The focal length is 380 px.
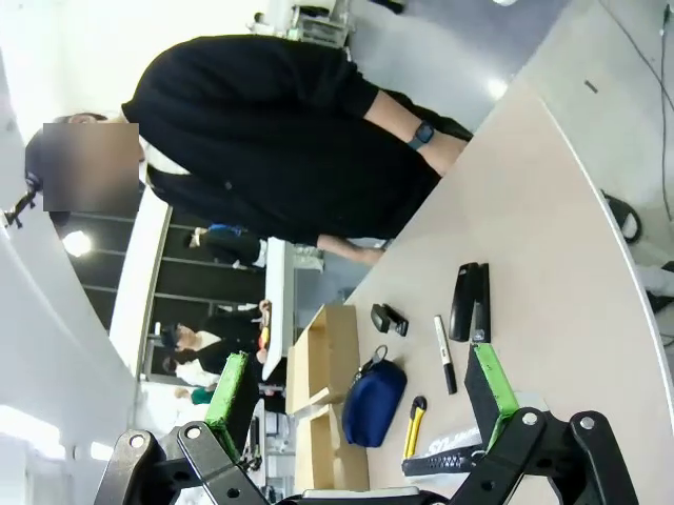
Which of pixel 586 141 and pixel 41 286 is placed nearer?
pixel 586 141

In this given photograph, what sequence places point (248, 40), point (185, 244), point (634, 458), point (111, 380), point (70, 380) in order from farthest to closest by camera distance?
1. point (185, 244)
2. point (111, 380)
3. point (70, 380)
4. point (248, 40)
5. point (634, 458)

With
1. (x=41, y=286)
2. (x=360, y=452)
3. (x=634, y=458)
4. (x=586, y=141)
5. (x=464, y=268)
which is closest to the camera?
(x=634, y=458)

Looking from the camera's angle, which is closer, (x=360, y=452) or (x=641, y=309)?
(x=641, y=309)

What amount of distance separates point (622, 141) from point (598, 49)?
16.06 inches

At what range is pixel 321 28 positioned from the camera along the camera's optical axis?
340.9 cm

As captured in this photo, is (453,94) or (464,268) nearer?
(464,268)

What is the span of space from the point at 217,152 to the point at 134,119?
0.226 metres

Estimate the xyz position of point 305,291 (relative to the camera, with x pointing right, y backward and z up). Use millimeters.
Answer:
(-323, -4136, -331)

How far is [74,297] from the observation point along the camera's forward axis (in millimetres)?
2995

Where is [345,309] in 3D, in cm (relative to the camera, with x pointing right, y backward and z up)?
(2.7, -100.5, -12.8)

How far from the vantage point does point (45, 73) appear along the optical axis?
313.8 centimetres

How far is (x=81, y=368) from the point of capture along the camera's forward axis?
321.3 centimetres

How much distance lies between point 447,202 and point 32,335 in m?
2.935

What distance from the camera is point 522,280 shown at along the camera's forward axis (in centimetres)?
45.8

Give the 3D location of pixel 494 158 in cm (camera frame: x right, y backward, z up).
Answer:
(24.1, -53.7, 15.7)

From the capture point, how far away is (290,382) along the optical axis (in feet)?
4.037

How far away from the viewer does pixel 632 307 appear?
0.297 metres

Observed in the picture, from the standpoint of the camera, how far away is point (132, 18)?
3001mm

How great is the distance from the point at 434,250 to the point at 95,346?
4.259m

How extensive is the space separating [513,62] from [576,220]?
1.585 metres

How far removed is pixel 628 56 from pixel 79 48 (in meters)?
4.694

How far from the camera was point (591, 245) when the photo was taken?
0.358 metres
